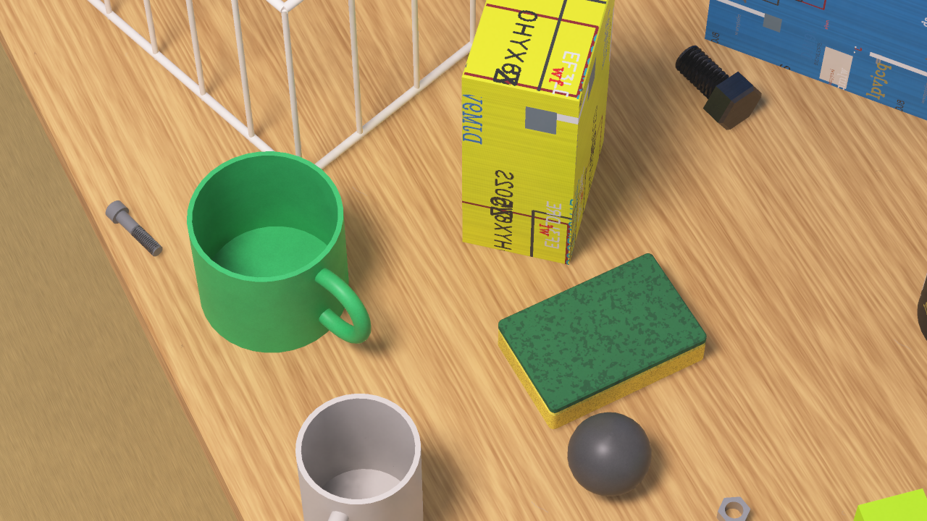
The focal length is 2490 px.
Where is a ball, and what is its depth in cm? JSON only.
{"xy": [609, 454], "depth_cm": 137.2}
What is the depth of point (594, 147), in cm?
148.7
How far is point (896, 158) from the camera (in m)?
1.53
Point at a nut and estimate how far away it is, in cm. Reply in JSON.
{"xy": [735, 505], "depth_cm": 140.0}
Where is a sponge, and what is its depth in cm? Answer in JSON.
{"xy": [601, 340], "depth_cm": 143.2}
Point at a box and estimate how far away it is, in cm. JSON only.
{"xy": [534, 123], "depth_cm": 137.7}
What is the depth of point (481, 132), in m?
1.40
